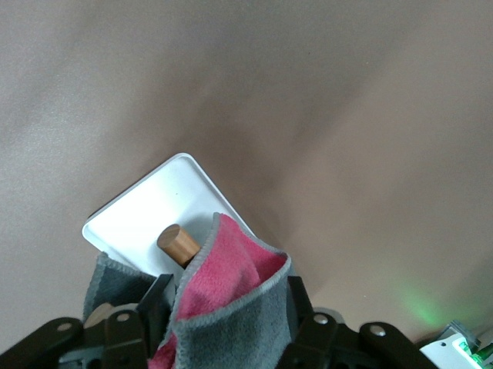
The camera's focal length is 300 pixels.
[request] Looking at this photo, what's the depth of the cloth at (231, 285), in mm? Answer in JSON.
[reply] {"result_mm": 168}
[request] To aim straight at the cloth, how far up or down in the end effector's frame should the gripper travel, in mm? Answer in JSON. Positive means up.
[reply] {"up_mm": 7}
